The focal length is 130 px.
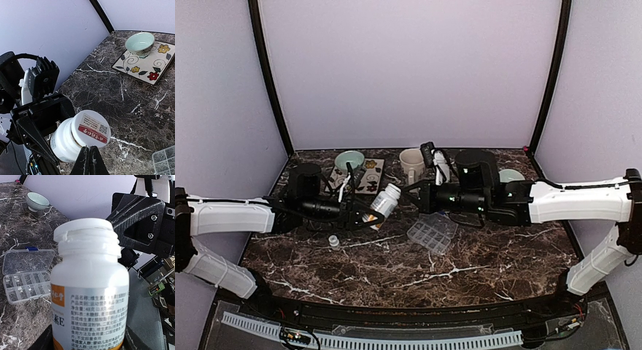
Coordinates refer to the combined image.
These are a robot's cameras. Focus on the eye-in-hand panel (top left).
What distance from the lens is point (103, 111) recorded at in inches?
16.11

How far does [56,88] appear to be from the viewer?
0.699 m

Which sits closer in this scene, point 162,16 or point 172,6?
point 172,6

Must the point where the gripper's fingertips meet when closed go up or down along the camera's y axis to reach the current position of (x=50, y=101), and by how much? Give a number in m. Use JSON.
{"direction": "up", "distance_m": 0.028}

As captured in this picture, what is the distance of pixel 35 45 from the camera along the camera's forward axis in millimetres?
565

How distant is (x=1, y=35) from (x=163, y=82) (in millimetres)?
691

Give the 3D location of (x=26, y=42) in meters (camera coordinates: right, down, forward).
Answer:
(-0.297, -0.222, 0.536)

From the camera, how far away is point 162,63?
37.1 cm

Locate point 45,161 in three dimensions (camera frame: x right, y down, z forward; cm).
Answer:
(-15.8, 27.8, 39.6)

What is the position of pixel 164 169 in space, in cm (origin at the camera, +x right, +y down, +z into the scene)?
(17.6, 18.6, 20.4)

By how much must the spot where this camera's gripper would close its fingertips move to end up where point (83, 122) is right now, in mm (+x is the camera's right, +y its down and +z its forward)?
(-5, -21, 12)

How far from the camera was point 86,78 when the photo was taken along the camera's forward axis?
0.570m

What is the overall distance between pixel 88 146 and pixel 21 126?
0.354ft

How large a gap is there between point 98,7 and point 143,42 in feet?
1.348

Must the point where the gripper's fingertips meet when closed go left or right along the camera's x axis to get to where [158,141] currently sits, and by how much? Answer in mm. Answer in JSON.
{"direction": "right", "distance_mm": 173}

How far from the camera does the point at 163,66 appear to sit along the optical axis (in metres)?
0.357

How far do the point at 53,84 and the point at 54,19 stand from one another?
552mm

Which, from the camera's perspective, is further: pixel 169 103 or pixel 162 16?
pixel 162 16

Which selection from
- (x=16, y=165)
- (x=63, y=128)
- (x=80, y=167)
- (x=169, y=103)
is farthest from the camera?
(x=16, y=165)

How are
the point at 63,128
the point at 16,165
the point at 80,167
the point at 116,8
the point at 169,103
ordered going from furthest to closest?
the point at 116,8 → the point at 16,165 → the point at 169,103 → the point at 63,128 → the point at 80,167

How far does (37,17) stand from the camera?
1.708 ft

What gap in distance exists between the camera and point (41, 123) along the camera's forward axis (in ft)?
0.635

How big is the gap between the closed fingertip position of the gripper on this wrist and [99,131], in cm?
2.1

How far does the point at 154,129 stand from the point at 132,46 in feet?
1.047

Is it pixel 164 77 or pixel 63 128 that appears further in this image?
pixel 164 77

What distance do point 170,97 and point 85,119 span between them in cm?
30.7

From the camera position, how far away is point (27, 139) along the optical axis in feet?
0.529
